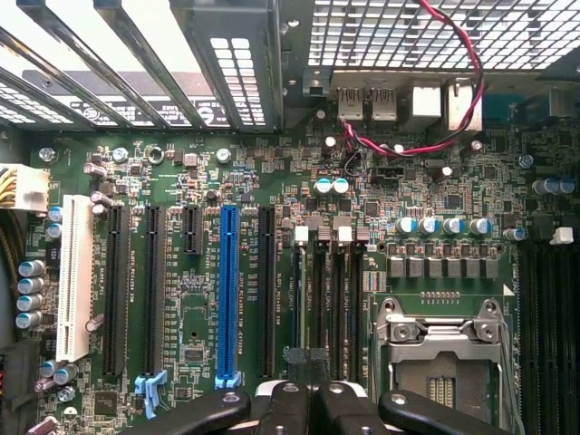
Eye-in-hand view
| the spot at <575, 114> farther than the spot at <109, 94> by (cm) | 4.9 |
| the spot at <253, 127> farther than the spot at <536, 39> by (cm) | 5.2 |
| viewer distance to the spot at <570, 165> (cm) | 20.1 |
| camera range to the motherboard at pixel <190, 299> (cm) | 19.6 |
| the spot at <517, 237> observed depth (cm) | 19.1 |
| the motherboard at pixel <190, 299> distance from the spot at <575, 114> (cm) | 24.4 |
| the spot at <517, 237> to the spot at <189, 208> straight line (cm) | 17.7 |
| spatial distance the spot at <570, 165> to the spot at <536, 39> (cm) | 9.5 |
